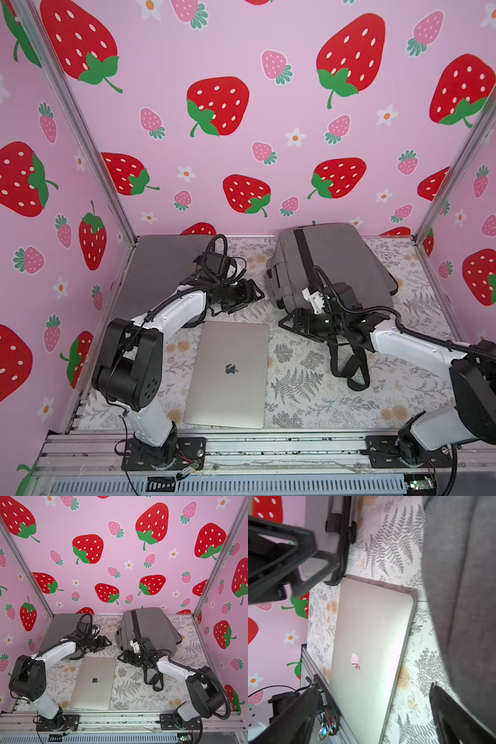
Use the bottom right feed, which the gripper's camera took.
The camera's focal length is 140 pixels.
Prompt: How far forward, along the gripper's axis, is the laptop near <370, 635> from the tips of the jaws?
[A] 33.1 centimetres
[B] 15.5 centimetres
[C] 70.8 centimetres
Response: B

